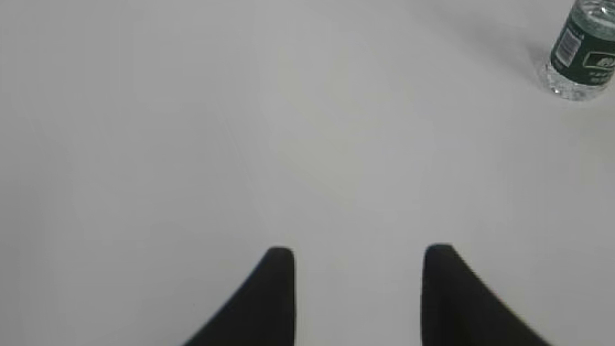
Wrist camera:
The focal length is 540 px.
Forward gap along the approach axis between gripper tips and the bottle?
36.0 cm.

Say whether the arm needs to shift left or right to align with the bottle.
Right.

